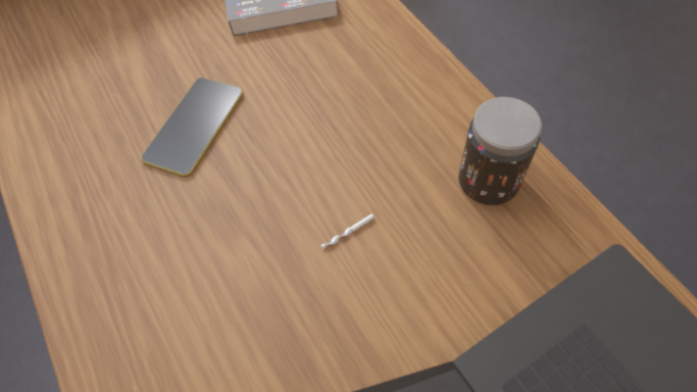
The jar at (499, 150) appears at a camera distance of 0.504m.
Along the camera's viewing axis, the phone at (192, 128) is 0.675m out.
By my estimate, the spot at pixel (41, 228) is 0.621m from the camera.
The scene depth at the spot at pixel (530, 365) is 0.487m.
The extra depth of the spot at pixel (225, 16) over the spot at pixel (558, 311) is 0.284m.
The estimated depth of the spot at pixel (623, 385) from the camera is 0.471m.
From the lens, the spot at pixel (588, 75) is about 1.845m away.
